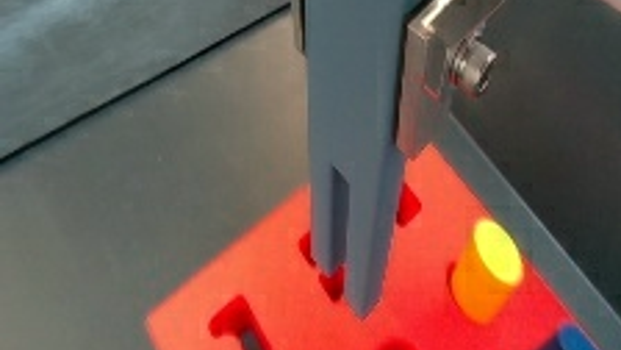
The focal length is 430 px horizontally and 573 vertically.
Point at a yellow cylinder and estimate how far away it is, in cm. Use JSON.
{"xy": [489, 268], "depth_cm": 25.7}
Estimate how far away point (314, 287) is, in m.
0.296
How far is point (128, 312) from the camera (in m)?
0.328
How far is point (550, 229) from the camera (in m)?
0.384
